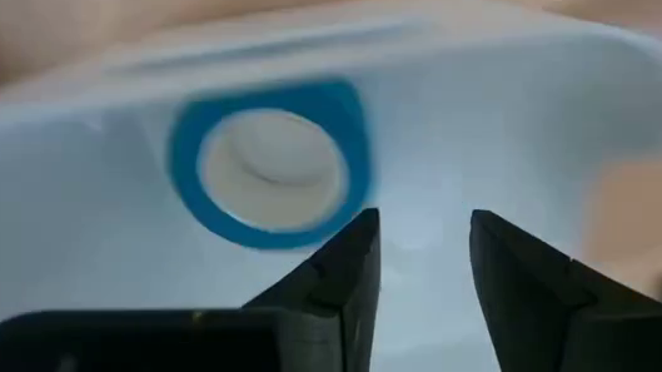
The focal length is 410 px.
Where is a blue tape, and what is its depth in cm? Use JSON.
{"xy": [324, 102], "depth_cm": 14.0}
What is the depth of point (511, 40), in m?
0.135
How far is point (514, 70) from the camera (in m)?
0.141
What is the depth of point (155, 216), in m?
0.162
